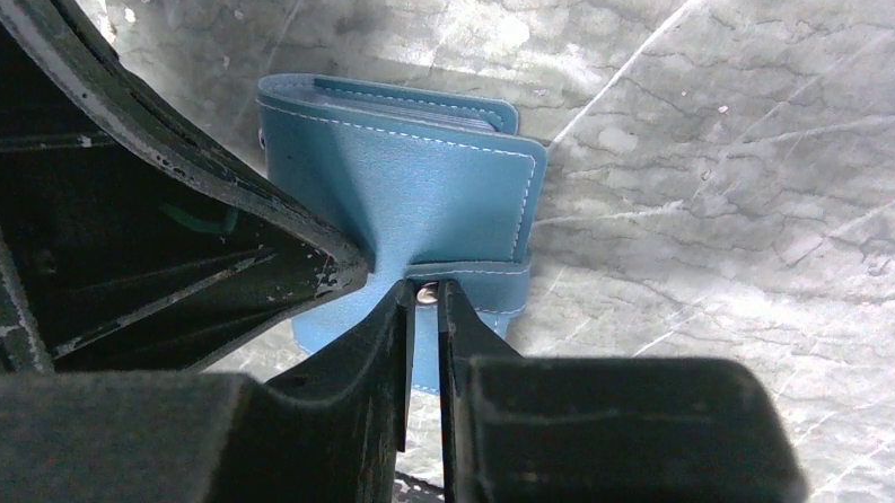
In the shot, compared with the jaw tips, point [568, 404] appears lower.
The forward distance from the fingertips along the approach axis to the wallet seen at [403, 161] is 13 mm.
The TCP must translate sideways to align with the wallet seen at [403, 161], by 5 mm left.
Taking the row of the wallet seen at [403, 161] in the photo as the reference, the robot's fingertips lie below it.
